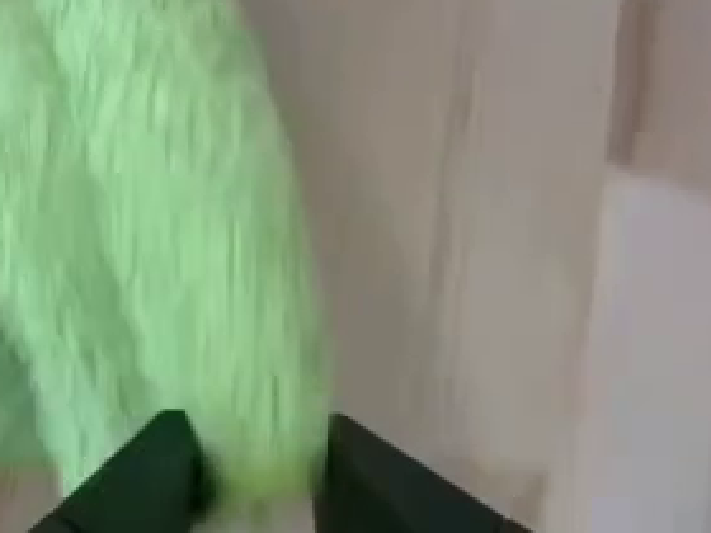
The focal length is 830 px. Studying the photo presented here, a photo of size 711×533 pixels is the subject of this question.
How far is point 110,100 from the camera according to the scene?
0.366ft

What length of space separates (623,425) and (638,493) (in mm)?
16

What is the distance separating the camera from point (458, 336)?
0.160 metres

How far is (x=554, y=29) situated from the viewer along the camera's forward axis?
18.0 cm

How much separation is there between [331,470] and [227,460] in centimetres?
1.7

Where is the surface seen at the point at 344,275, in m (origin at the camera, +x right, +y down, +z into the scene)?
(-0.002, 0.002, 0.146)

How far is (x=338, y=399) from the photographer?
143 millimetres

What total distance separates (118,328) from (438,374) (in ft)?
0.223

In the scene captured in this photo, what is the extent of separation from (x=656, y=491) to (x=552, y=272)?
0.056 metres

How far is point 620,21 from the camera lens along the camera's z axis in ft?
0.630

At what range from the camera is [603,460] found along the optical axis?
0.593ft

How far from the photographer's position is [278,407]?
0.105m

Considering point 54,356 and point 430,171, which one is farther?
point 430,171

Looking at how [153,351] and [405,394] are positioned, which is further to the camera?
[405,394]

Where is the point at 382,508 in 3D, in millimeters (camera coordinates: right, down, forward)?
(2, 23, 78)

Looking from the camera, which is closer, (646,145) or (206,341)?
(206,341)

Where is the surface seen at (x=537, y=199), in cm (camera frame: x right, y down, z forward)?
(3.5, -1.3, 17.4)

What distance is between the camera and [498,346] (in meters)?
0.166

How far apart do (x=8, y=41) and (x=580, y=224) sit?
0.120 meters

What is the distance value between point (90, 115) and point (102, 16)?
1.4cm

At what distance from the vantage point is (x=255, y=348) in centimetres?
10.7
